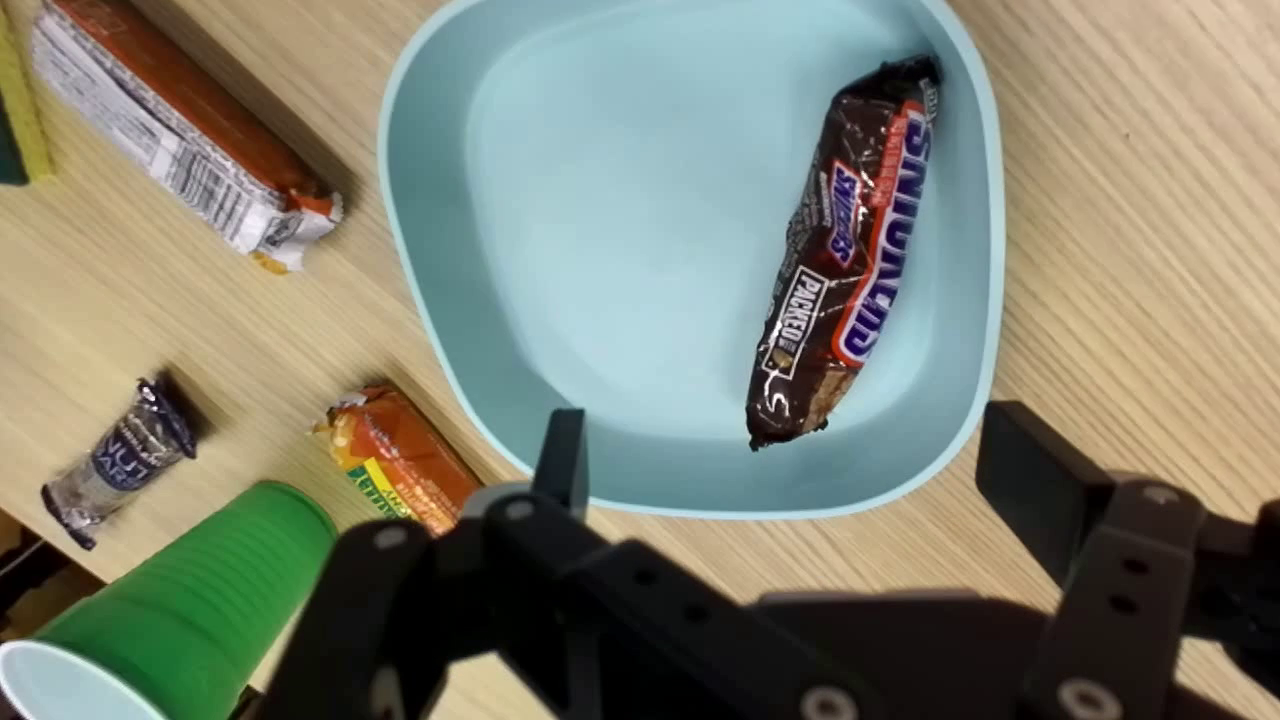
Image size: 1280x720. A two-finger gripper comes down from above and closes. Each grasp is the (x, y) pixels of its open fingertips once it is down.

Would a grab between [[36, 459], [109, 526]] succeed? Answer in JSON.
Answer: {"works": false, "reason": "finger_hits_object"}

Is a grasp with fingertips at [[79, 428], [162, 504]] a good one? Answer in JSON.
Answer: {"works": true}

